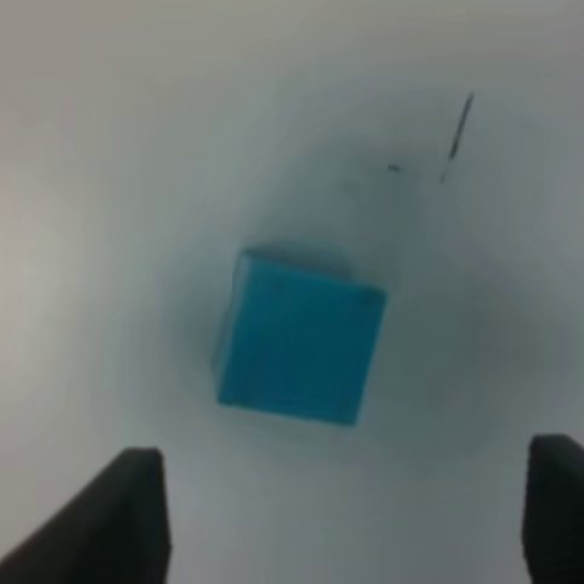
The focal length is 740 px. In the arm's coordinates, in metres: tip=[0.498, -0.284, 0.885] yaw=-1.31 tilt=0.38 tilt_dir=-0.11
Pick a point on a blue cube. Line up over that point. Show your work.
Blue cube: pixel (301, 337)
Going straight down, the gripper lands at: (271, 394)
Offset right in the image ≈ 0.008 m
Offset up in the image ≈ 0.014 m
Image right, in the arm's axes = (cos(yaw), sin(yaw)) = (cos(-1.31), sin(-1.31)) = (0.258, -0.966)
Image up, in the arm's axes = (-sin(yaw), cos(yaw)) = (0.966, 0.258)
Move = offset right × image right + offset up × image up = 0.008 × (0.258, -0.966) + 0.014 × (0.966, 0.258) = (0.016, -0.004) m
Target = tip + move = (0.498, -0.284) + (0.016, -0.004) = (0.514, -0.288) m
Distance to move = √(0.016² + (-0.004)²) = 0.016 m
Lined up to begin with (within 0.02 m)? 0.016 < 0.02, so yes
